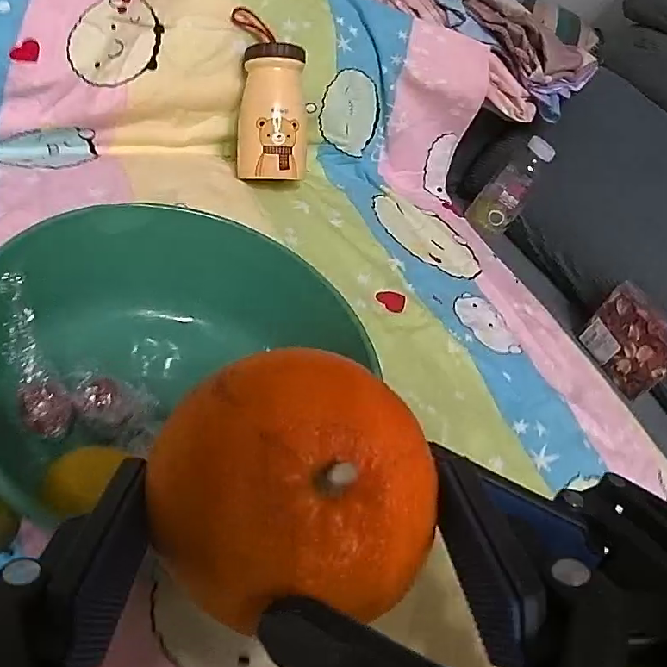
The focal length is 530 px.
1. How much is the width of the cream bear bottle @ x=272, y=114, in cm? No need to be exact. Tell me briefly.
Width-wise, the cream bear bottle @ x=272, y=114 comes in at 7 cm.
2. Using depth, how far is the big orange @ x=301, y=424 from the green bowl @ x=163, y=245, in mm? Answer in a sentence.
The estimated distance from the green bowl @ x=163, y=245 to the big orange @ x=301, y=424 is 237 mm.
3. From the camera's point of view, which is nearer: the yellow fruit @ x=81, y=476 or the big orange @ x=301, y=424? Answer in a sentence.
Of the big orange @ x=301, y=424 and the yellow fruit @ x=81, y=476, the one nearer the lens is the big orange.
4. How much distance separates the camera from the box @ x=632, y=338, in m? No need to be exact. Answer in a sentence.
Seen from the camera, the box @ x=632, y=338 lies at a depth of 0.56 m.
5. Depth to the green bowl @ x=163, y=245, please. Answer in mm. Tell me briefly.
The green bowl @ x=163, y=245 is at a depth of 306 mm.
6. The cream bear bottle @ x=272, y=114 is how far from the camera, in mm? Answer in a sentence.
In camera coordinates, the cream bear bottle @ x=272, y=114 has a depth of 474 mm.
